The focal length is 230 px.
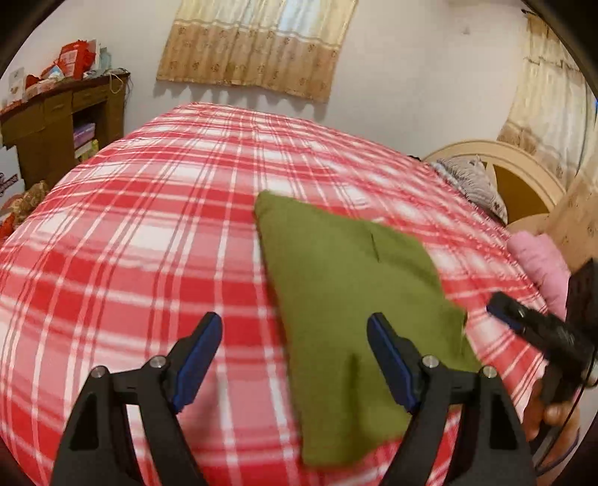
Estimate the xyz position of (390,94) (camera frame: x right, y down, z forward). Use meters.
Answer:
(0.901, -1.459, 1.586)

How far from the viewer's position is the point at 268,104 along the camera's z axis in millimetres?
1600

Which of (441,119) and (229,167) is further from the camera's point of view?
(441,119)

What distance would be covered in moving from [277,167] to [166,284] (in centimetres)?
35.2

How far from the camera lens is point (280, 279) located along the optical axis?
0.658 feet

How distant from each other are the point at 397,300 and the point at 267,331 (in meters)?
0.121

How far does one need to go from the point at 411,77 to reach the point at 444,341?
92.69 inches

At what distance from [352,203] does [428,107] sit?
78.71 inches

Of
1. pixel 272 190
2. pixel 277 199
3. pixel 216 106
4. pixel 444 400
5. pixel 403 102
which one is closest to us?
pixel 444 400

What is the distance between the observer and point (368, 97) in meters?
1.620

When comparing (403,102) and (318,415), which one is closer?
(318,415)

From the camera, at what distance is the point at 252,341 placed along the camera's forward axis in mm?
175

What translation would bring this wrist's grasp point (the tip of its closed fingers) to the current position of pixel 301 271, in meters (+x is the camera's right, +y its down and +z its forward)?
(0.009, -0.020, 0.066)

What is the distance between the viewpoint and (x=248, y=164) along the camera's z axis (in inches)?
16.82

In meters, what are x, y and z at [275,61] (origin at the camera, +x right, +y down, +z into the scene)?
(-0.127, -1.491, 1.315)

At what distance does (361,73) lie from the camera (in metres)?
1.461

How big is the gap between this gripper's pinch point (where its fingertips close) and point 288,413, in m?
0.080

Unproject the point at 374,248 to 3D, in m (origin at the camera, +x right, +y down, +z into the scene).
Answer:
(0.097, -0.007, 0.260)

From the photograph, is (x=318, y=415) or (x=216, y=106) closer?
(x=318, y=415)

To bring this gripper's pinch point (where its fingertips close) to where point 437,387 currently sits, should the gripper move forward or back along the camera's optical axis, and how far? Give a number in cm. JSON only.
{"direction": "back", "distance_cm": 7.2}

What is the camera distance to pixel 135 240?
0.208 metres

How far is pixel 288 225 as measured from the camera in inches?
9.57

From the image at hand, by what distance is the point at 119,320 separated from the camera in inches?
5.66

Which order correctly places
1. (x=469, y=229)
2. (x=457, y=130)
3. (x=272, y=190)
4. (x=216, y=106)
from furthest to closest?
(x=457, y=130) > (x=216, y=106) > (x=469, y=229) > (x=272, y=190)

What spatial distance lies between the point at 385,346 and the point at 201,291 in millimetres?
160

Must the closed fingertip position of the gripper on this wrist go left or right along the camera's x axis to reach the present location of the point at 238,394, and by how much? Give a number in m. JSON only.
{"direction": "left", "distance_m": 0.038}

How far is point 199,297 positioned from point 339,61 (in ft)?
6.837
